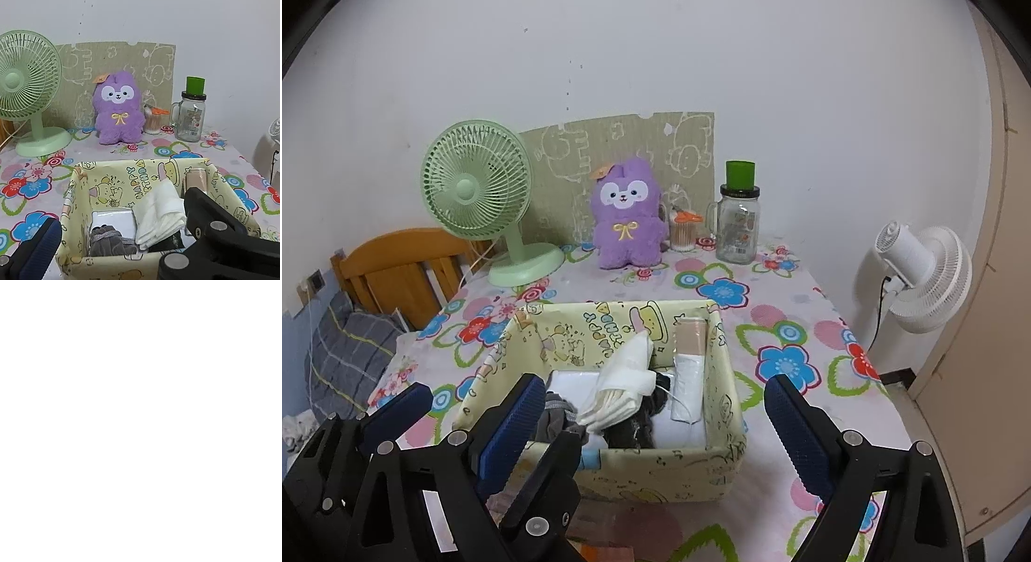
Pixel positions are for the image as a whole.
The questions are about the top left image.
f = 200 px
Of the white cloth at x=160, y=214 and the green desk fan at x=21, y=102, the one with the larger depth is the green desk fan.
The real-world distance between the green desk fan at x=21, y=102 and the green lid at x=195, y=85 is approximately 43.0 centimetres.
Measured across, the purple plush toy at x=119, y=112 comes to 13.3 centimetres.
